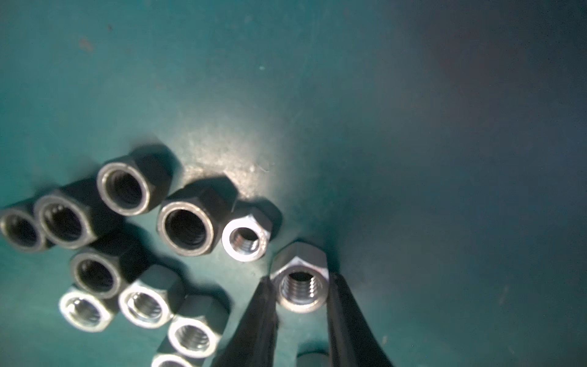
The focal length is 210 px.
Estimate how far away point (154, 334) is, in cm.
11.2
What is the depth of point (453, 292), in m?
0.092
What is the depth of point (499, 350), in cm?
9.9
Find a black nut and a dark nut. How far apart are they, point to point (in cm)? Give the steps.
Black nut: at (107, 265), depth ≈ 8.6 cm
Dark nut: at (127, 198), depth ≈ 8.4 cm
Gap in the image plane ≈ 2.8 cm
Depth gap = 8.6 - 8.4 = 0.2 cm
Distance = sqrt(gap in the image plane^2 + depth gap^2) = sqrt(2.8^2 + 0.2^2) = 2.8 cm
